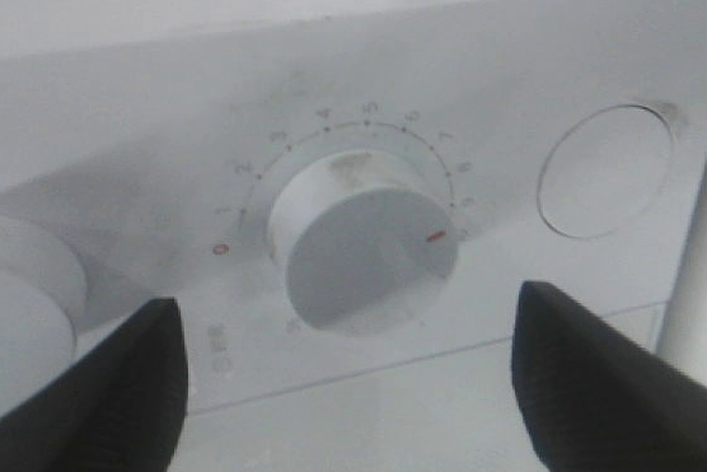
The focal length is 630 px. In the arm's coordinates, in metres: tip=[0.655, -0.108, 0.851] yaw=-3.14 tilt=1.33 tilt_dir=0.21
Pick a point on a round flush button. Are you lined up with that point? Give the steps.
Round flush button: pixel (605, 173)
Spot straight below the gripper: (552, 296)
Error right in the image ≈ -0.023 m (measured parallel to the ground, though from here the point appears right of the landing spot)
Error up in the image ≈ 0.012 m
Image right, in the arm's axes = (cos(yaw), sin(yaw)) = (cos(-3.14), sin(-3.14)) = (-1.000, -0.002)
Image up, in the arm's axes = (-sin(yaw), cos(yaw)) = (0.002, -1.000)
Move = error right · image right + error up · image up = -0.023 · (-1.000, -0.002) + 0.012 · (0.002, -1.000) = (0.023, -0.012) m
Target = tip + move = (0.655, -0.108) + (0.023, -0.012) = (0.678, -0.120) m
Length of the move = √(0.023² + (-0.012)²) = 0.026 m
Lined up (within 0.02 m)? 0.026 ≥ 0.02, so no
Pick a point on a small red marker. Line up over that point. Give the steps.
Small red marker: pixel (436, 237)
Spot straight below the gripper: (552, 296)
Error right in the image ≈ -0.009 m
Error up in the image ≈ 0.012 m
Image right, in the arm's axes = (cos(yaw), sin(yaw)) = (cos(-3.14), sin(-3.14)) = (-1.000, -0.002)
Image up, in the arm's axes = (-sin(yaw), cos(yaw)) = (0.002, -1.000)
Move = error right · image right + error up · image up = -0.009 · (-1.000, -0.002) + 0.012 · (0.002, -1.000) = (0.009, -0.012) m
Target = tip + move = (0.655, -0.108) + (0.009, -0.012) = (0.664, -0.120) m
Length of the move = √(0.009² + (-0.012)²) = 0.015 m
Lined up before moving (within 0.02 m)? 0.015 < 0.02, so yes
